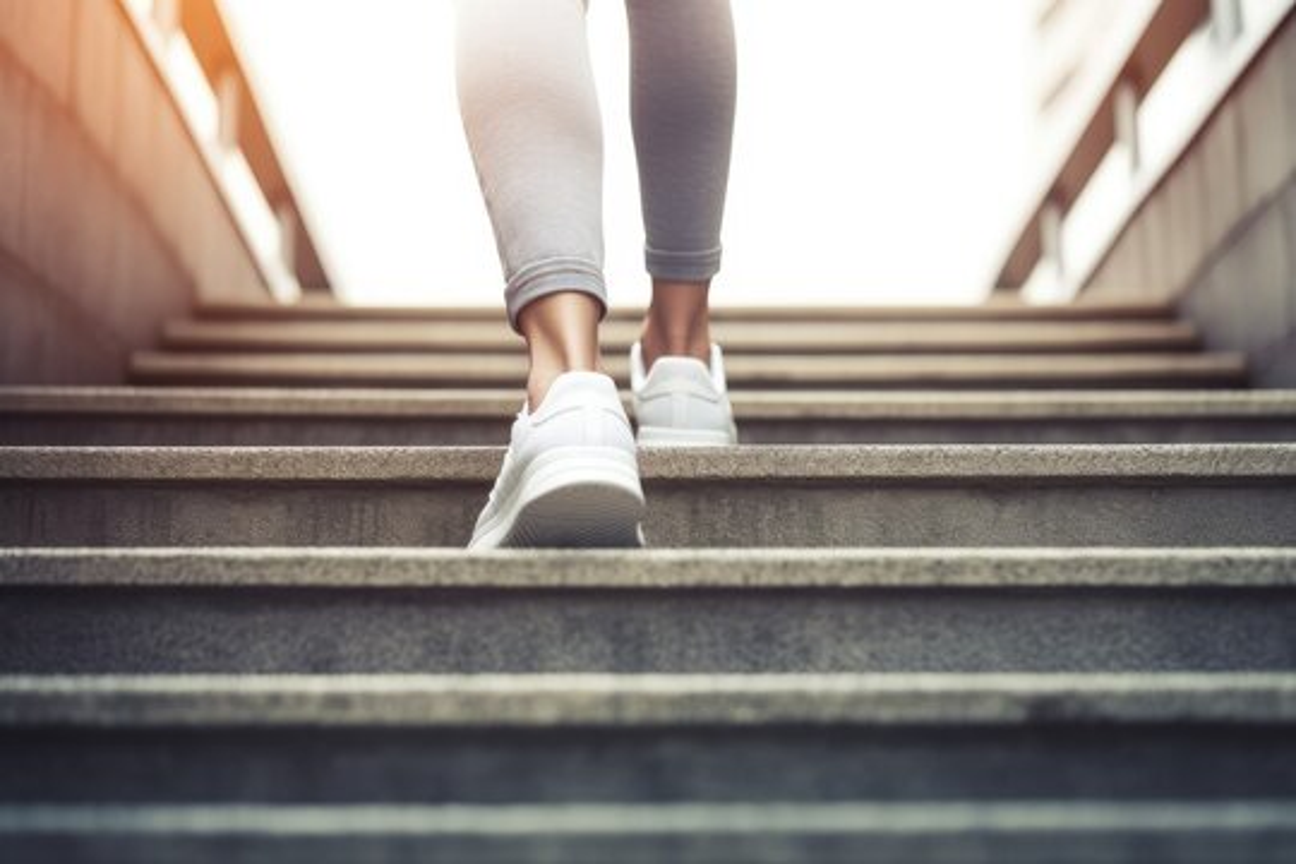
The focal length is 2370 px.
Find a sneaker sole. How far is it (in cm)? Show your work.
Pixel: (572, 505)
Endpoints: (474, 541), (639, 486)
Apparent size = √((639 - 474)² + (541 - 486)²) = 174 px
True size ≈ 11.8 cm
Depth = focal length × true size / apparent size = 2370 × 11.8 / 174 = 160.7 cm
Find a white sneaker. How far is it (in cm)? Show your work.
Pixel: (567, 474)
Endpoints: (529, 546), (613, 382)
Apparent size = √((613 - 529)² + (546 - 382)²) = 184 px
True size ≈ 12.4 cm
Depth = focal length × true size / apparent size = 2370 × 12.4 / 184 = 159.7 cm
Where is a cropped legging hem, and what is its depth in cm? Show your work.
Pixel: (553, 282)
Endpoints: (505, 294), (601, 274)
Apparent size = √((601 - 505)² + (294 - 274)²) = 98 px
True size ≈ 6.8 cm
Depth = focal length × true size / apparent size = 2370 × 6.8 / 98 = 164.4 cm
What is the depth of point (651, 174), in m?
1.912
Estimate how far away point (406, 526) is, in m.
1.918
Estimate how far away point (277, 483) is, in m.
1.911
